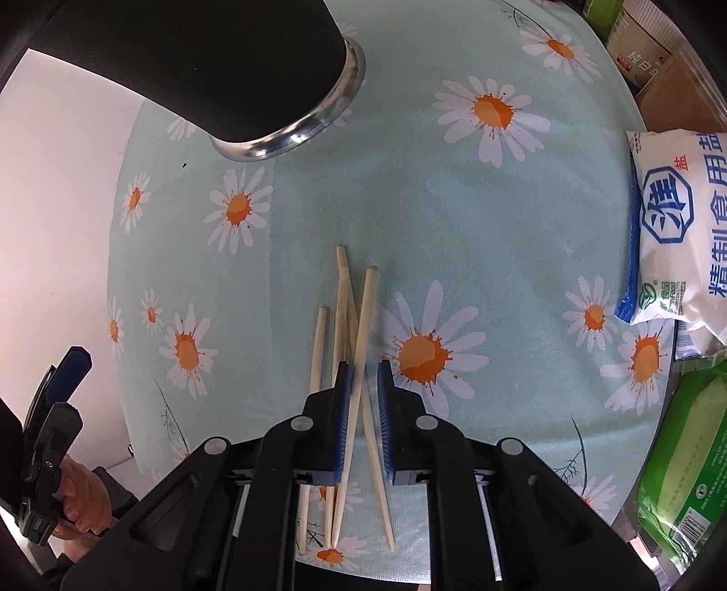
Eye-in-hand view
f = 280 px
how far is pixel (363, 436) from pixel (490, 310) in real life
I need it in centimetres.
8.9
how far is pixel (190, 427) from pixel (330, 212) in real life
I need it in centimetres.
18.8
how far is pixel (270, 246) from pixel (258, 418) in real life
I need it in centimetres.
10.2
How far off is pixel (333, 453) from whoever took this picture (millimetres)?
70
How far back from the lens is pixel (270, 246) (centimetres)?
14.4
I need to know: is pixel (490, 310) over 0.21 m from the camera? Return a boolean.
False
